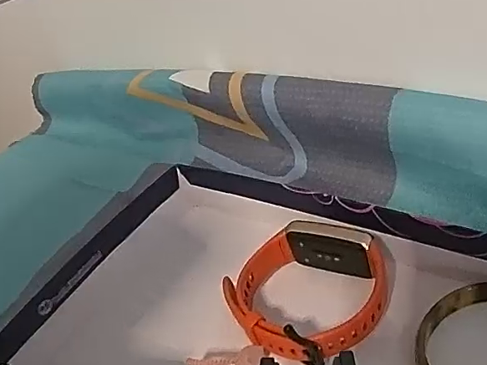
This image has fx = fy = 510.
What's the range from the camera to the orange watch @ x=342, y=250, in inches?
Approximately 8.9 inches.
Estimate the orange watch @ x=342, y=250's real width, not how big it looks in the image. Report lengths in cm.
Approximately 6.7 centimetres.
